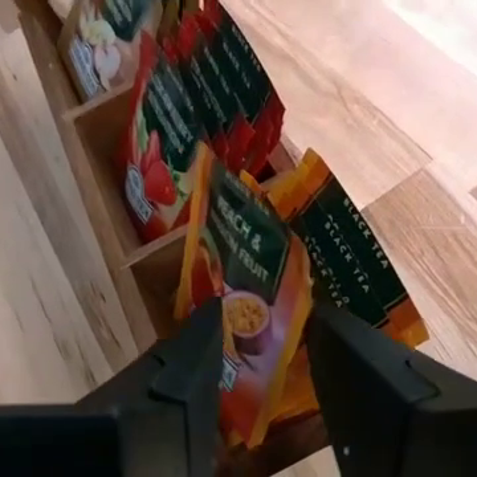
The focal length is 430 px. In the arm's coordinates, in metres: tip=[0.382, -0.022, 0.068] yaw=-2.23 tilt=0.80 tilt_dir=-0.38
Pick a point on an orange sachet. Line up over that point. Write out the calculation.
Orange sachet: at (243, 312)
Spot straight below the gripper: (274, 313)
Gap right in the image ~ -0.010 m
Gap up in the image ~ 0.003 m
Image right, in the arm's axes = (cos(yaw), sin(yaw)) = (cos(-2.23), sin(-2.23)) = (-0.612, -0.790)
Image up, in the arm's axes = (-sin(yaw), cos(yaw)) = (0.790, -0.612)
Move = gap right * image right + gap up * image up = -0.010 * (-0.612, -0.790) + 0.003 * (0.790, -0.612) = (0.008, 0.006) m
New position = tip + move = (0.382, -0.022) + (0.008, 0.006) = (0.390, -0.016) m
Distance to move = sqrt(0.008**2 + 0.006**2) = 0.010 m
Already lined up (within 0.02 m)? 0.010 < 0.02, so yes
